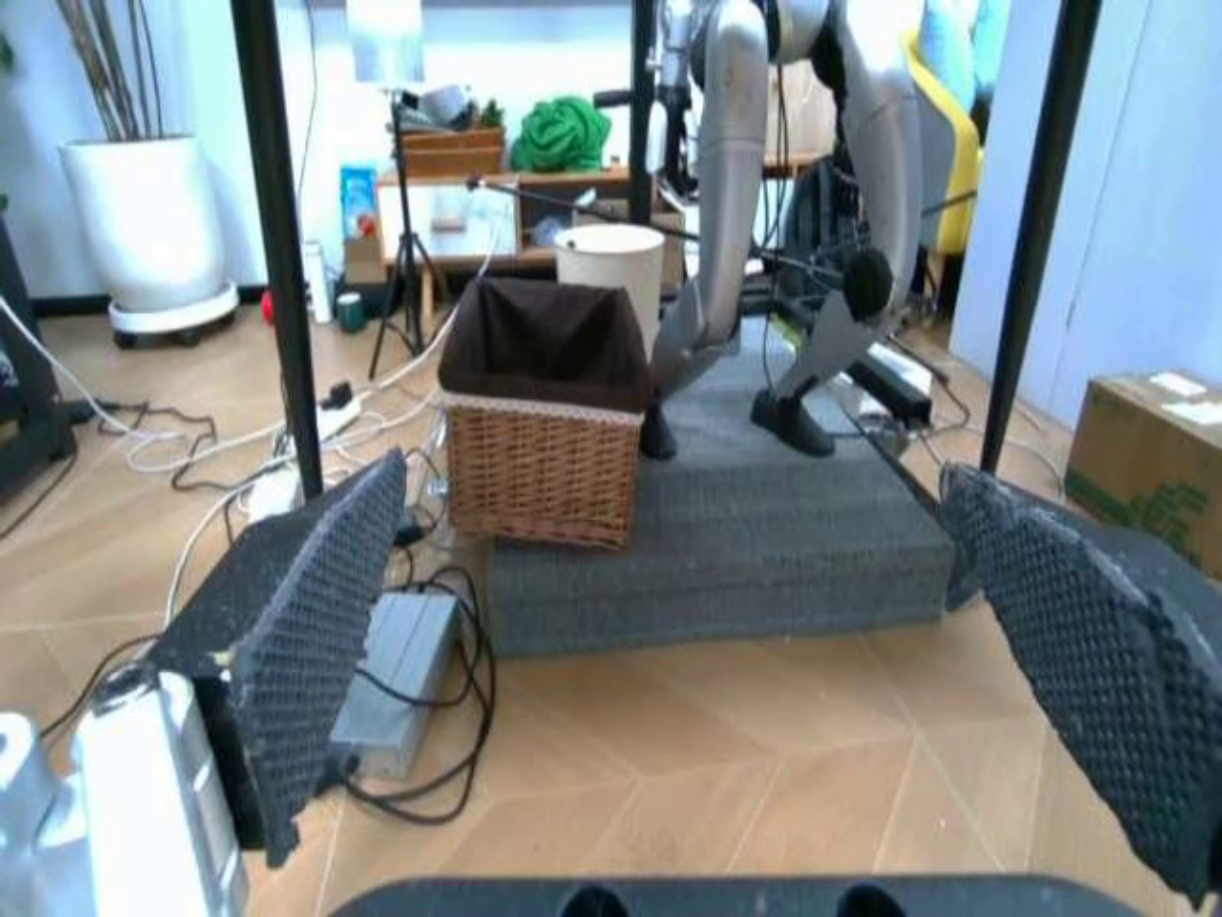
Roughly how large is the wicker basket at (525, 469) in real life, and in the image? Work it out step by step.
Real size ≈ 28.8 cm
Opposite edges: (450, 462), (634, 481)
Size in pixels = √((634 − 450)² + (481 − 462)²) = 185 px
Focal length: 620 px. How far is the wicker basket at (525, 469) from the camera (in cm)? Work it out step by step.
Depth = focal length × real size / size in pixels = 620 × 28.8 / 185 = 96.5 cm
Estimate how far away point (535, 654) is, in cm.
100.6
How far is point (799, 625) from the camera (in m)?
1.040
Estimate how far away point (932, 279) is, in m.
2.135
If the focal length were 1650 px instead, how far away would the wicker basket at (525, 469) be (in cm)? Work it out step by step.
Depth = focal length × real size / size in pixels = 1650 × 28.8 / 185 = 256.9 cm
